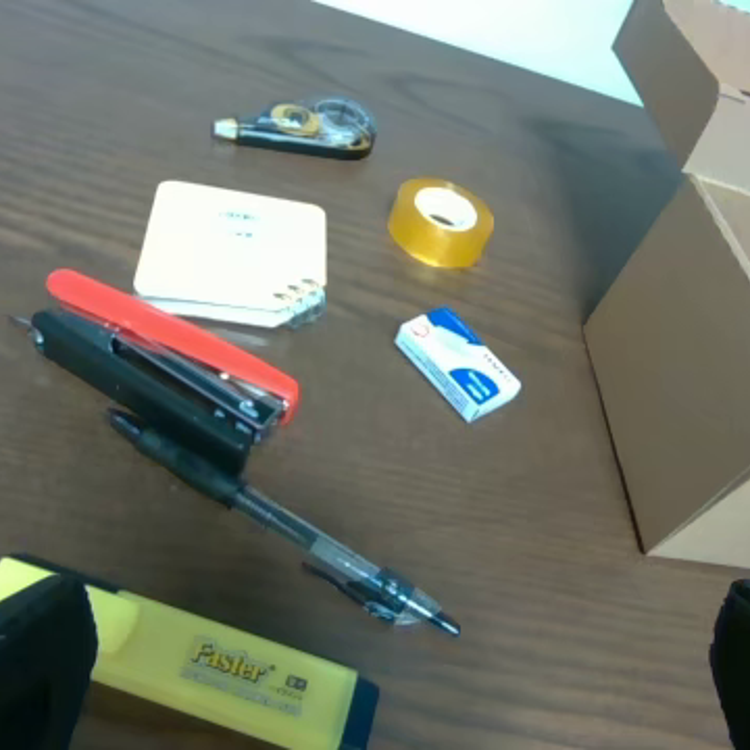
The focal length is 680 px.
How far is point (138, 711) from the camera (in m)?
0.188
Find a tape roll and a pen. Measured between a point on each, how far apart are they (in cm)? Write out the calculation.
Tape roll: pixel (442, 221), depth ≈ 35.8 cm
Pen: pixel (386, 594), depth ≈ 22.7 cm
Offset in the image plane ≈ 15.7 cm
Depth offset = 35.8 - 22.7 = 13.1 cm
Distance = √(offset in the image plane² + depth offset²) = √(15.7² + 13.1²) = 20.4 cm
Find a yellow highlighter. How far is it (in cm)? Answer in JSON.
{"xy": [201, 667], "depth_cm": 19.0}
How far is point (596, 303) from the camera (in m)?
0.387
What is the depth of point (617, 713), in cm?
23.3
